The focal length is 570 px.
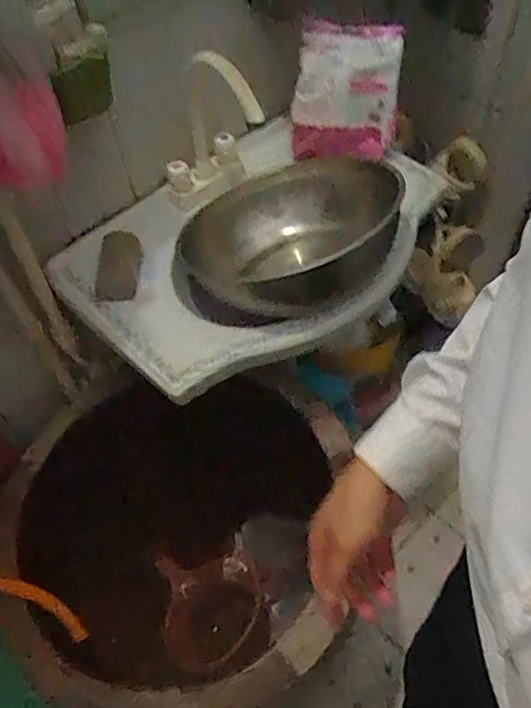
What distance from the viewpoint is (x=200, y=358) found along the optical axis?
0.77 metres

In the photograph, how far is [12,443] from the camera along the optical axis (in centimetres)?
96.2

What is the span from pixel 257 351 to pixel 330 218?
34.2cm

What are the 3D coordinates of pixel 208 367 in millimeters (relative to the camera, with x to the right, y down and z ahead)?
(-77, 18, 769)

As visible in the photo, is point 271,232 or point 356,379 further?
point 356,379

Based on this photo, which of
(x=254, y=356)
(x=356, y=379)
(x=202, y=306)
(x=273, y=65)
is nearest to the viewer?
(x=254, y=356)

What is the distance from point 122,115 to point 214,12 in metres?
0.17

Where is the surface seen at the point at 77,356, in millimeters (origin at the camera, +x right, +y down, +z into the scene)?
(-328, 5, 991)

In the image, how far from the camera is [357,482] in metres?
0.46

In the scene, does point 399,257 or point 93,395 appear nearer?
point 399,257

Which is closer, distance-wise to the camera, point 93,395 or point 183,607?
point 183,607

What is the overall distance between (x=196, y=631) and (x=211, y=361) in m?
0.46

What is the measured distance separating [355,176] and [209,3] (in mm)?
380

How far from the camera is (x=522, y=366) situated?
0.880 feet

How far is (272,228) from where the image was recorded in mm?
950

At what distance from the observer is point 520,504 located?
258 mm

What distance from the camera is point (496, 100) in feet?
3.39

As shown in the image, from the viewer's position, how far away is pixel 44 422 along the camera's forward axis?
3.285 ft

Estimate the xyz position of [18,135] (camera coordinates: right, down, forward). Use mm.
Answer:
(-279, -247, 646)

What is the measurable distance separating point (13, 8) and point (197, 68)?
15.28 inches

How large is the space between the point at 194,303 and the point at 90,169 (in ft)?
0.79

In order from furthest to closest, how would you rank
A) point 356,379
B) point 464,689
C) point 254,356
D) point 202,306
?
1. point 356,379
2. point 464,689
3. point 202,306
4. point 254,356

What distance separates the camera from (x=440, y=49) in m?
1.05
